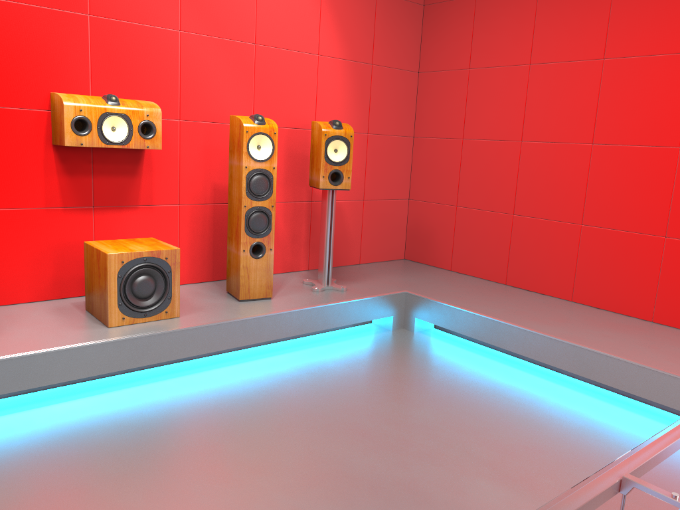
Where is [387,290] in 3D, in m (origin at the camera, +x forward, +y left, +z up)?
(3.82, -0.31, -0.23)

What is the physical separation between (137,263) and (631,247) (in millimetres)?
2769

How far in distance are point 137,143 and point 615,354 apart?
2.62 m

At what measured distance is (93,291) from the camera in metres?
2.91

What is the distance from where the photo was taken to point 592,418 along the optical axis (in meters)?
2.69

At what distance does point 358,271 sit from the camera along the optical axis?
14.2 feet

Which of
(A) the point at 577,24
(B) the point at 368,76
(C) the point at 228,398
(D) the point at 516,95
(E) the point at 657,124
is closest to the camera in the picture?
(C) the point at 228,398

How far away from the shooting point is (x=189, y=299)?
132 inches

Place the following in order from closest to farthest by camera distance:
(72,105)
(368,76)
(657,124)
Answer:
1. (72,105)
2. (657,124)
3. (368,76)

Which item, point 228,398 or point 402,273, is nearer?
point 228,398

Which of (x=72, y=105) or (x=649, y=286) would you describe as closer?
(x=72, y=105)

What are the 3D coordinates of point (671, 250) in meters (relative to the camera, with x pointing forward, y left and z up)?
(3.31, -1.86, 0.02)

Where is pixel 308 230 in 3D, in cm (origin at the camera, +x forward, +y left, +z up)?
(422, 23, 17)

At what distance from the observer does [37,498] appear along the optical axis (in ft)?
6.19

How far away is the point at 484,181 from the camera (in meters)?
4.24

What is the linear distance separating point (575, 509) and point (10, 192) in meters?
3.00

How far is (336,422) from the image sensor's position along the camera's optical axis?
2.52 metres

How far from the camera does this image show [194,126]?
139 inches

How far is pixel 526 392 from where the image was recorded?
2937mm

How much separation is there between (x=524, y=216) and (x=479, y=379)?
1.41 metres

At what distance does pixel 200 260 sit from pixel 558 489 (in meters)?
2.45

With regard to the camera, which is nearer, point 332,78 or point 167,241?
point 167,241

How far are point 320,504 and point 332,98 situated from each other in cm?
293
